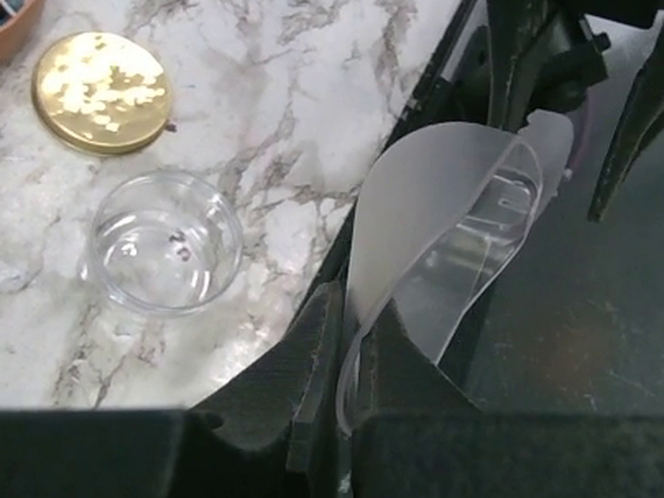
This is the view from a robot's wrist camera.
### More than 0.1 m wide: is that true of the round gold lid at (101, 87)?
no

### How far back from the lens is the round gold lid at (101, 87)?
approx. 41.1 cm

